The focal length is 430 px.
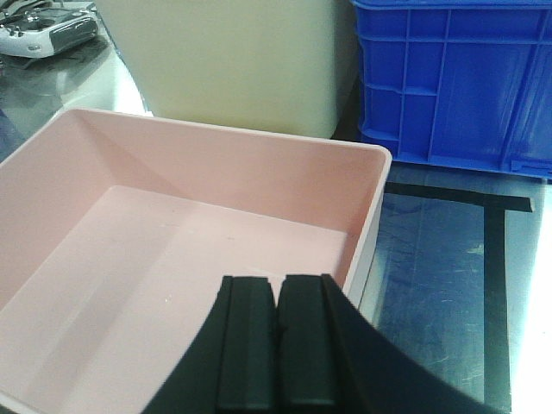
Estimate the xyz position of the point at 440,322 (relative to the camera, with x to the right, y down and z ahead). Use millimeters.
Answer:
(123, 97, 322)

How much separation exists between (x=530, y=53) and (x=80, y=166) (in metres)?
0.41

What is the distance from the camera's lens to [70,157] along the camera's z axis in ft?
1.39

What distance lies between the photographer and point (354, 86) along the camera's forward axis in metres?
0.52

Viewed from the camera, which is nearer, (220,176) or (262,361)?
(262,361)

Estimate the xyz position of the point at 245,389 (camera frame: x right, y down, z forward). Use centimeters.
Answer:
(-0.5, 3.3, 7.2)

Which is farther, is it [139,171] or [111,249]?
[139,171]

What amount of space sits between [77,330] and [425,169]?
353 mm

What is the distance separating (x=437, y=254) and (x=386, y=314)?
7.5 centimetres

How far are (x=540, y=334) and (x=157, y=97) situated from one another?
405 mm

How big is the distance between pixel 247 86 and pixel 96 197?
0.672 ft

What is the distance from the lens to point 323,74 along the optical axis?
0.40m

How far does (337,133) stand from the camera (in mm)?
483

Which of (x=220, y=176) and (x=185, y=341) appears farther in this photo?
(x=220, y=176)

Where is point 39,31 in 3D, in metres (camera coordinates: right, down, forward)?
(-0.384, -0.262, 0.700)

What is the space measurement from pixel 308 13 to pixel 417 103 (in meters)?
0.13

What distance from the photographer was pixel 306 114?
421 millimetres

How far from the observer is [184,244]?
40.2 centimetres

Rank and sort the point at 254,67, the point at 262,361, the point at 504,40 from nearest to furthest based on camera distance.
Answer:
the point at 262,361
the point at 504,40
the point at 254,67

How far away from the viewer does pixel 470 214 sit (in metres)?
0.39

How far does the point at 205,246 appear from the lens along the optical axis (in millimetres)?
397

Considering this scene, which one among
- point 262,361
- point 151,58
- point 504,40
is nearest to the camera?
point 262,361

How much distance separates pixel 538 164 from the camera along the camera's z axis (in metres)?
0.39
